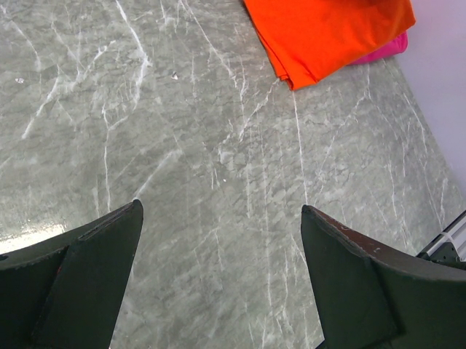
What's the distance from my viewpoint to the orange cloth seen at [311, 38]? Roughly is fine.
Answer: 19 inches.
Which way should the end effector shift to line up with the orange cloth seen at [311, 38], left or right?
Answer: Right.
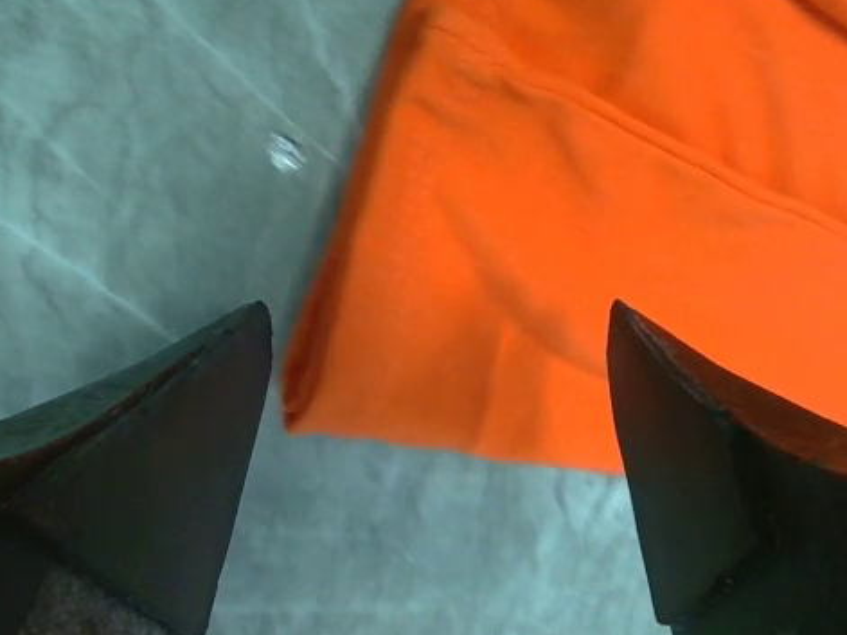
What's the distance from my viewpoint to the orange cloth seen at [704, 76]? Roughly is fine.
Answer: 7 inches.
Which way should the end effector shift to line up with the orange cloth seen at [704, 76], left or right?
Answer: Right.
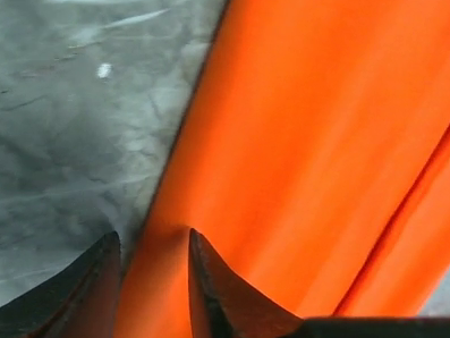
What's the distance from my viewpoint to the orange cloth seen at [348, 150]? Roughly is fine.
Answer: 7 inches.
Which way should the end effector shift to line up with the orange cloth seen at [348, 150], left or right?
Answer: Right.
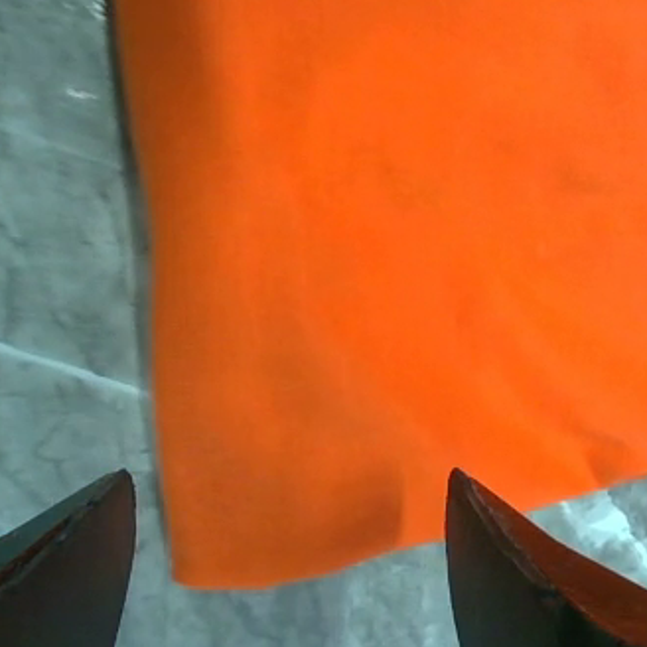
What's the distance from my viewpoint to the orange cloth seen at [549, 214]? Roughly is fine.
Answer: 7 inches.
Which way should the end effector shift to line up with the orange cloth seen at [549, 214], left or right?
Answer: Right.
